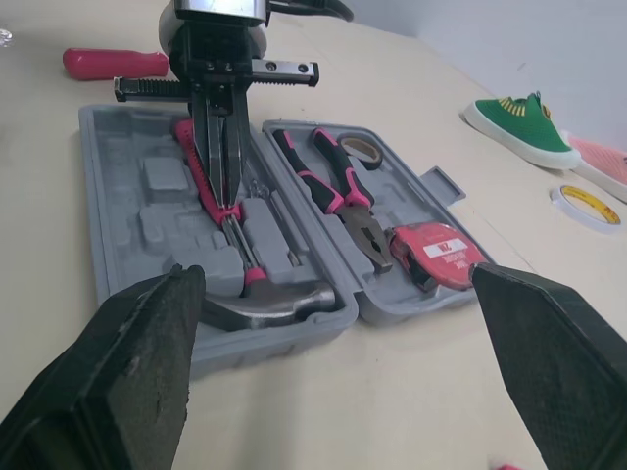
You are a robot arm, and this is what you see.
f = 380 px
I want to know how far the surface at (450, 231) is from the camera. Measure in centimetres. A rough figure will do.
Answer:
28 cm.
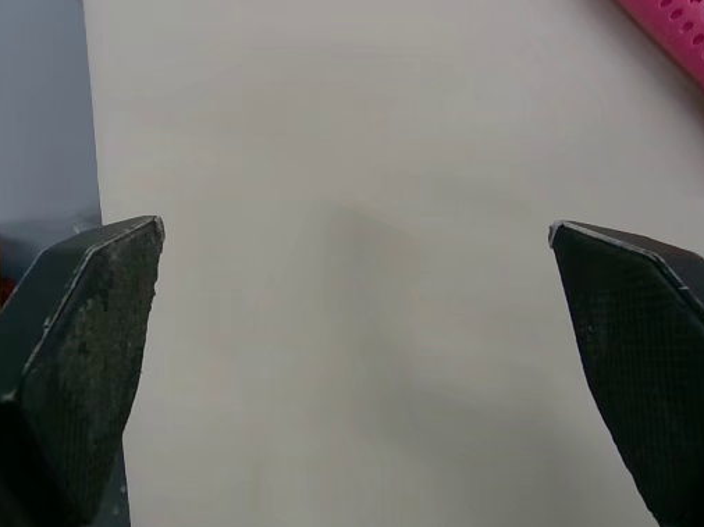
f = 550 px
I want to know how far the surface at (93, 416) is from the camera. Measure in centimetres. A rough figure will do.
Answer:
7 cm.
